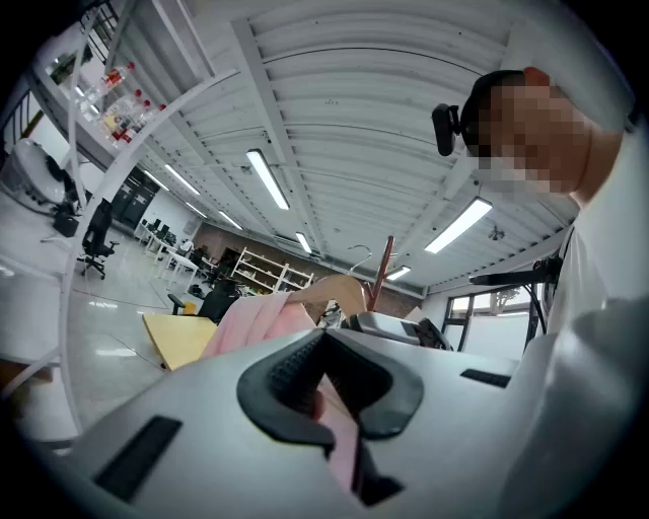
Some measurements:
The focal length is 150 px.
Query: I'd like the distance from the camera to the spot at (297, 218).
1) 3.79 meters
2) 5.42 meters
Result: 1
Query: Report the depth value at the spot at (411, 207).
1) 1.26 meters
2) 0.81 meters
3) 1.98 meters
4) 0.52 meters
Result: 3
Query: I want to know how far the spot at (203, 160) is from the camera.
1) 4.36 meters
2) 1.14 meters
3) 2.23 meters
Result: 3
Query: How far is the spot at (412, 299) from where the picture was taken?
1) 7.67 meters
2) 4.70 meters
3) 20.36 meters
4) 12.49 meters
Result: 2
